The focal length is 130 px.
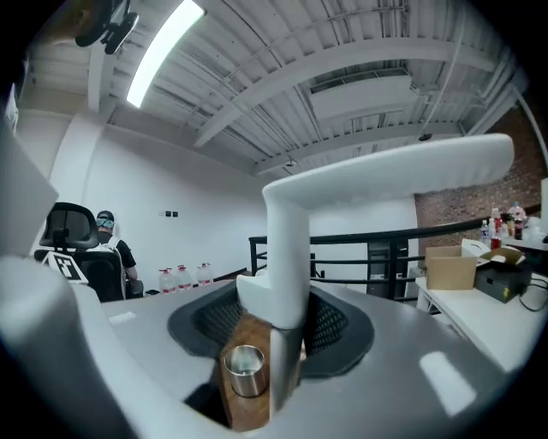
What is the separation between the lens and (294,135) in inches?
98.94

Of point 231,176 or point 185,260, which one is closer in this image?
point 185,260

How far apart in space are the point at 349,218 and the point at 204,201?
5.57 meters

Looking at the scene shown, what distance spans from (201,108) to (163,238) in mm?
2215

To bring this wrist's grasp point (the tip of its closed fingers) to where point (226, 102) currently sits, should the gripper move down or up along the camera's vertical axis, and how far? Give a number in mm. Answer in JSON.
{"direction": "up", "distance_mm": 1827}

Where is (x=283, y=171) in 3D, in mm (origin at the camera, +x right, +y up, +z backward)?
(441, 1572, -4264)

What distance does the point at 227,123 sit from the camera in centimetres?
168.2

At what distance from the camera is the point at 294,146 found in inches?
113.53

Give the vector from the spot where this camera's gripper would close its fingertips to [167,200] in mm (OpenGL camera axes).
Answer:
(-1730, 333, -1709)

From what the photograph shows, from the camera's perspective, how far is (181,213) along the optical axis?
202.0cm

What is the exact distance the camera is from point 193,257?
214.6 cm

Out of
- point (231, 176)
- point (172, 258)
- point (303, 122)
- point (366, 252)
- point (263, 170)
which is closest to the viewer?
point (172, 258)

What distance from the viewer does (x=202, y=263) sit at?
81.55 inches

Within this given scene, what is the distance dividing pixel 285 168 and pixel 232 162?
1.82m

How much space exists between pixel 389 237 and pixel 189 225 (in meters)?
2.76

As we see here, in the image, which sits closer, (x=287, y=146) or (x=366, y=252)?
(x=287, y=146)

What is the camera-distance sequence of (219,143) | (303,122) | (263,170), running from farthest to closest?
(263,170) → (219,143) → (303,122)

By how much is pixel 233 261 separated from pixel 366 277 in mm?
5756

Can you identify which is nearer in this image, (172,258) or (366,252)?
(172,258)

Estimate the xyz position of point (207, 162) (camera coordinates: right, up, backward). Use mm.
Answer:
(-1331, 1144, -2438)

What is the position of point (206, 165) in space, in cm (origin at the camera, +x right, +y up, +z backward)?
(-134.0, 108.3, -242.8)

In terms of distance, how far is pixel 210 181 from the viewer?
2.50 metres

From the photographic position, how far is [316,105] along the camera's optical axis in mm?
1394

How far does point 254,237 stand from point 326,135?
2.65 m

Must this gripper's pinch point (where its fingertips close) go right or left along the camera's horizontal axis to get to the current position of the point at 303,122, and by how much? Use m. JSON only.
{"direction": "right", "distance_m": 0.628}

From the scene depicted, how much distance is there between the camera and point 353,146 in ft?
7.55

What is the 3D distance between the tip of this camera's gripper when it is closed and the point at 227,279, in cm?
304.9
